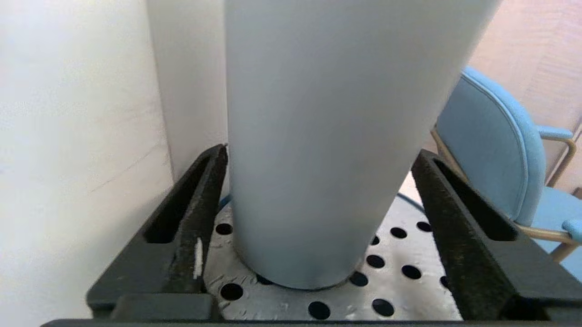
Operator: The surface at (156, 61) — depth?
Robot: 10.6 centimeters
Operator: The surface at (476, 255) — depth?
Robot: 8.5 centimeters
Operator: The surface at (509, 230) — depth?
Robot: 8.8 centimeters
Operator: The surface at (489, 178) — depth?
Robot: 58.0 centimeters
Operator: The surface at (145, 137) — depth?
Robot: 11.3 centimeters
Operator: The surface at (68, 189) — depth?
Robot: 10.0 centimeters
